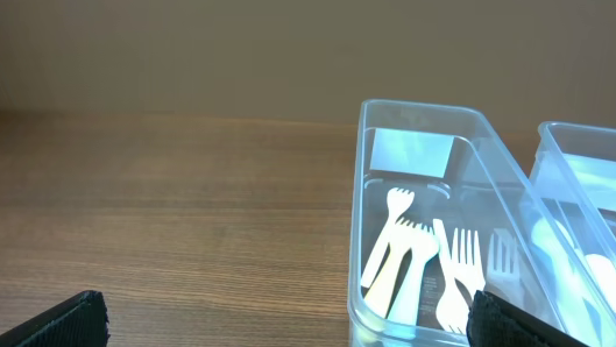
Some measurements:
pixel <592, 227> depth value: 27 cm
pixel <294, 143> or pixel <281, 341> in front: pixel <281, 341>
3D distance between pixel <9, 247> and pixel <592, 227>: 48 cm
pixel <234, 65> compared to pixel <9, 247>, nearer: pixel <9, 247>
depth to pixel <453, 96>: 60 cm
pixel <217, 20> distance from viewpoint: 55 cm
